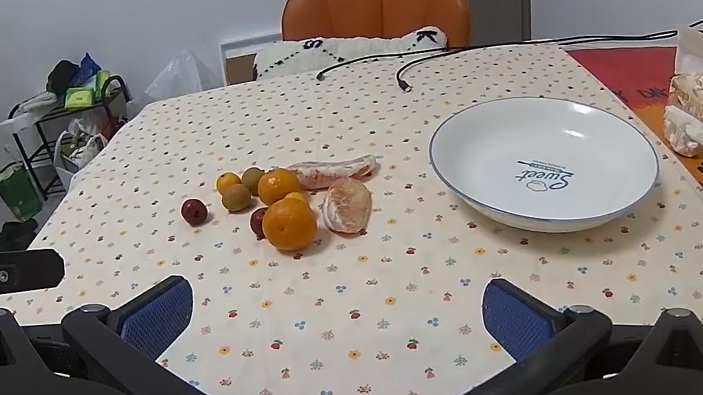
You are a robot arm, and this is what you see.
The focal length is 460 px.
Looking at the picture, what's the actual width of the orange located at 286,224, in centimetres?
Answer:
Around 4.3 centimetres
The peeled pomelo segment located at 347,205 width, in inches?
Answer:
Around 1.6 inches
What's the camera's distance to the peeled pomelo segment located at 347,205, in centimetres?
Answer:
Around 37.6 centimetres
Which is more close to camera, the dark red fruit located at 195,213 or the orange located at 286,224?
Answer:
The orange
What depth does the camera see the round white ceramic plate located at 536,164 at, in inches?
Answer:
Around 15.7 inches
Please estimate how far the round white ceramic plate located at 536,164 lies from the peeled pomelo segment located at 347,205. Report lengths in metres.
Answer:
Around 0.184 metres
